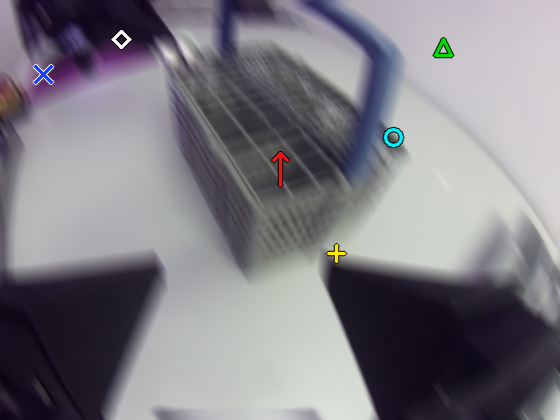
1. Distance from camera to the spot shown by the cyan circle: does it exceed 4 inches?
Yes.
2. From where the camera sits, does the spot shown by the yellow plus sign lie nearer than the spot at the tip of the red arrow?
No.
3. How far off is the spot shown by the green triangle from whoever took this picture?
18.3 inches.
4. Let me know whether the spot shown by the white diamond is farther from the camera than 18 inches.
No.
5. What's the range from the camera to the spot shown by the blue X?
17.3 inches.
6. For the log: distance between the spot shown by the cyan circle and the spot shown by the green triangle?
20.3 inches.
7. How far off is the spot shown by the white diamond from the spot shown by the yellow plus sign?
12.5 inches.
